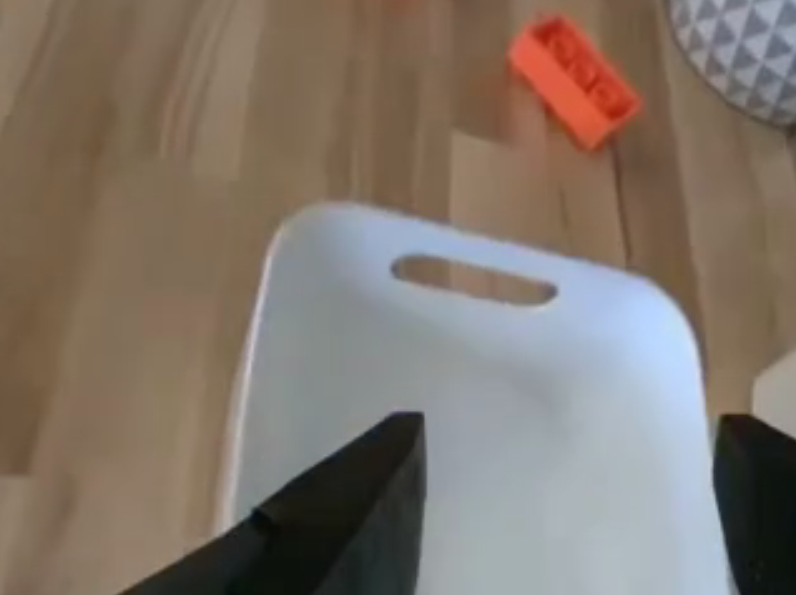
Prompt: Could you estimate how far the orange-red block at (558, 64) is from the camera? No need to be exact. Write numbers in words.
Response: thirty-nine centimetres

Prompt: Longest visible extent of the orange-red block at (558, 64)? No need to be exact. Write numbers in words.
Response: six centimetres

